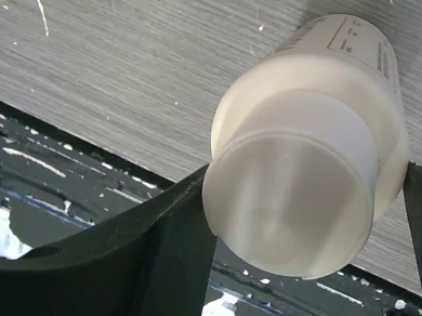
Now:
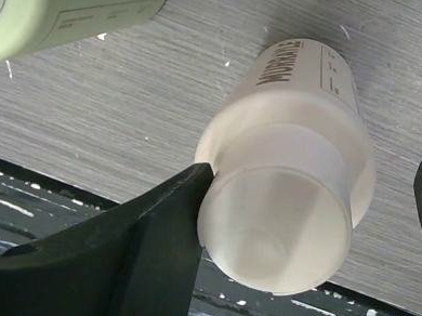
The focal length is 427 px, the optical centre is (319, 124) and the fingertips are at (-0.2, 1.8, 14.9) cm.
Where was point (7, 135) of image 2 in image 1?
[42, 94]
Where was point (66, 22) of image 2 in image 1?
out of view
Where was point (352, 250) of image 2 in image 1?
[383, 235]
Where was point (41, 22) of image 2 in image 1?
out of view
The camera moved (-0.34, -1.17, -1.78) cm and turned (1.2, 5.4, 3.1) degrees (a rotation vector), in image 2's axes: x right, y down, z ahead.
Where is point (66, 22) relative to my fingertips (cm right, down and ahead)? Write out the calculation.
In image 1: out of view, so can't triangulate
Estimated depth ≈ 16.0 cm
Right of the camera = (x − centre x) × depth ÷ focal length = (66 − 319) × 16.0 ÷ 427 = -9.5 cm
Down from the camera = (y − centre y) × depth ÷ focal length = (22 − 124) × 16.0 ÷ 427 = -3.8 cm
From the fingertips = (right, down, depth) − fingertips = (-9.5, -3.8, 16.0) − (-0.2, 1.8, 14.9) = (-9.3, -5.6, 1.1) cm
Would the fingertips close on that exact spot? no
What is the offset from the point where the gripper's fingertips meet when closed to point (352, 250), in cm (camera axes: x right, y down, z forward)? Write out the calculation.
In image 1: (383, 235)
Lens distortion: small
Without the rotation = (383, 235) rotated by (-1.2, -5.4, -3.1) degrees = (349, 241)
Disparity in y = 241 − 250 = -9 px, too small to triangulate
Estimated depth ≈ 31.3 cm
Right of the camera = (x − centre x) × depth ÷ focal length = (352 − 319) × 31.3 ÷ 427 = 2.4 cm
Down from the camera = (y − centre y) × depth ÷ focal length = (250 − 124) × 31.3 ÷ 427 = 9.2 cm
From the fingertips = (right, down, depth) − fingertips = (2.4, 9.2, 31.3) − (-0.2, 1.8, 14.9) = (2.6, 7.4, 16.4) cm
Would the fingertips close on that exact spot? no
